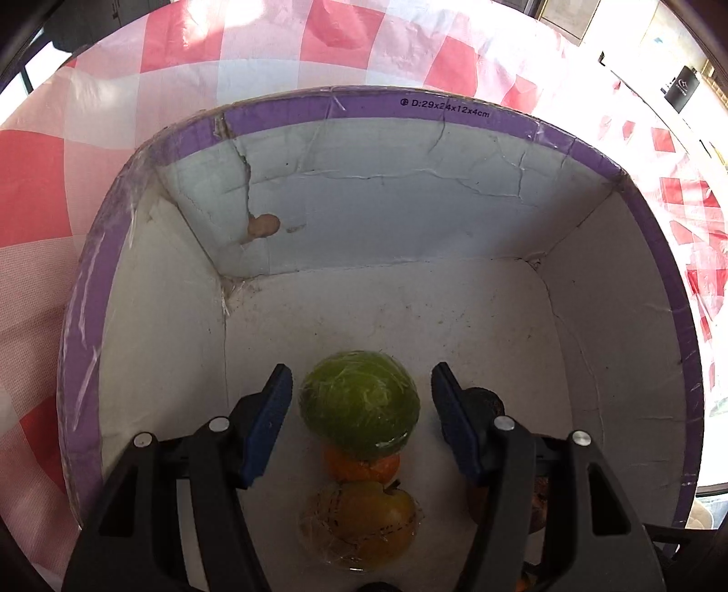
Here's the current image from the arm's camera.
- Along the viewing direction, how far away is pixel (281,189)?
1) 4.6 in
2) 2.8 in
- 1
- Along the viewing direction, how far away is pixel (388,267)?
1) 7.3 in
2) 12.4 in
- 1
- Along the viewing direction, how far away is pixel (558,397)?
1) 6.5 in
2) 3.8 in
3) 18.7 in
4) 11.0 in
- 1
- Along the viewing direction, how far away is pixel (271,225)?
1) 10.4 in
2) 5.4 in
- 2
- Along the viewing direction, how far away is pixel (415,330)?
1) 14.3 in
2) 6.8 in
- 2
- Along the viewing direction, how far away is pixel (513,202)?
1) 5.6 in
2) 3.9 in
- 1
